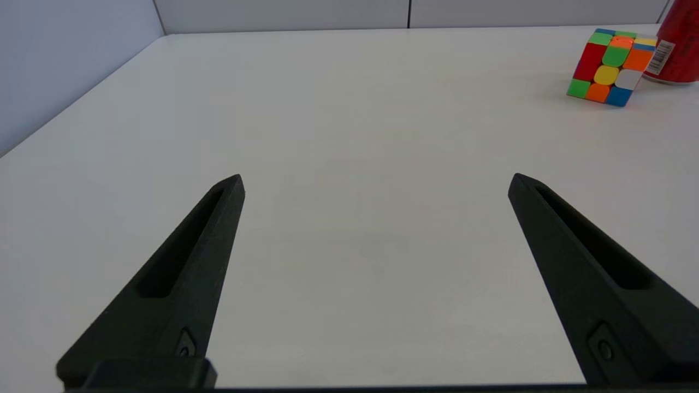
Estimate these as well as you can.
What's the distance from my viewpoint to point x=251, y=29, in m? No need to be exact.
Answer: 0.60 metres.
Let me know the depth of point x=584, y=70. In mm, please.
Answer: I'd say 376 millimetres.
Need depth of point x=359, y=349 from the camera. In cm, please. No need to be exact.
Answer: Somewhere near 19 centimetres.
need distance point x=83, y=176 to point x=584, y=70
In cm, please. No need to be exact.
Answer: It comes to 51 centimetres.
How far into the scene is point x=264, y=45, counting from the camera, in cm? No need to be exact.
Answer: Somewhere near 55 centimetres.
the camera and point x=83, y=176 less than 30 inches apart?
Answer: Yes
